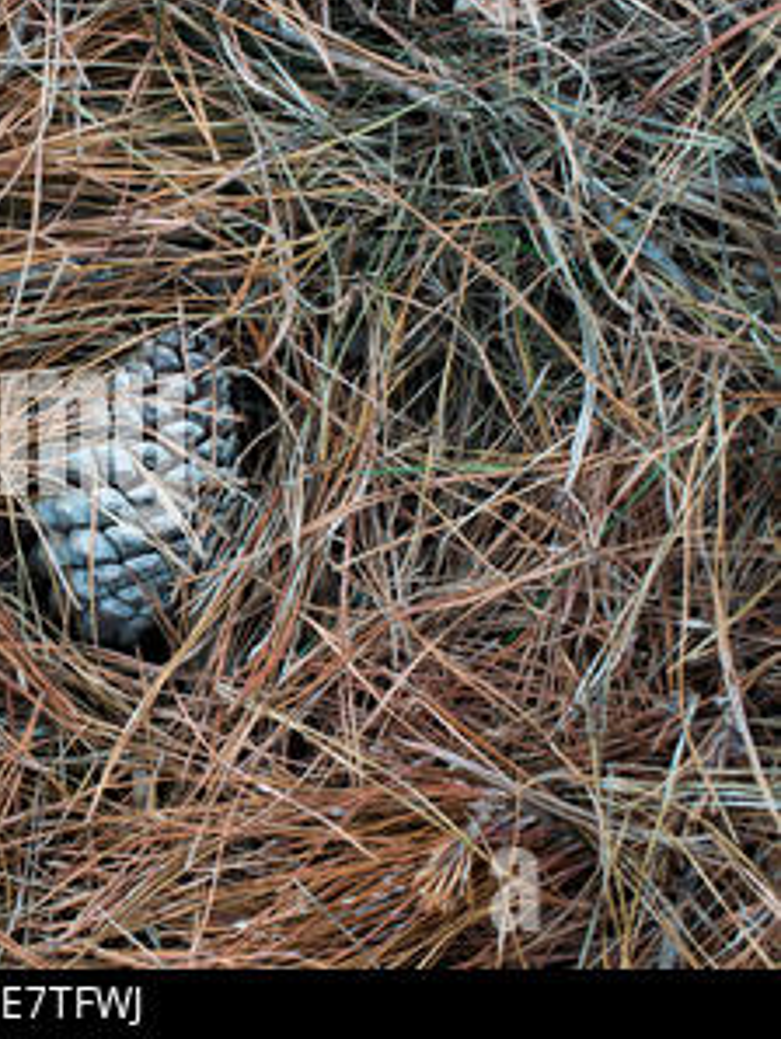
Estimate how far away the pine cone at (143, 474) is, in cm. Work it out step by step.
Edge pixels: (223, 355), (63, 608)
True size ~ 8.4 cm
Size in the image = sqrt((223 - 63)**2 + (608 - 355)**2) = 299 px
Focal length ~ 3750 px
Depth = focal length * true size / size in the image = 3750 * 8.4 / 299 = 105.4 cm
